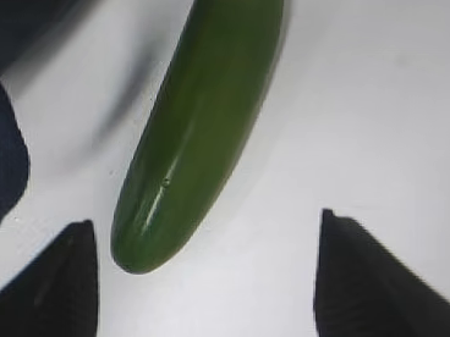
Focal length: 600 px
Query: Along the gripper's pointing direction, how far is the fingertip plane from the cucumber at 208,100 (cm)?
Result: 15.3 centimeters.
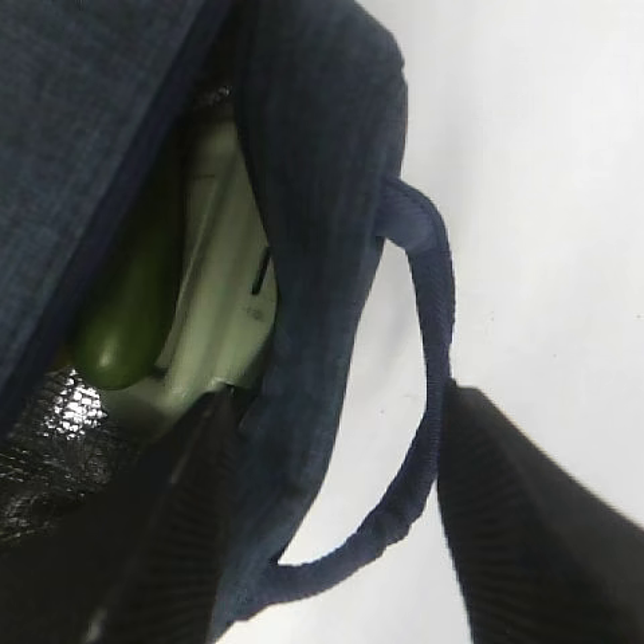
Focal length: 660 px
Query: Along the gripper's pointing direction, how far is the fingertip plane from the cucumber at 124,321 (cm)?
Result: 10.9 centimeters.
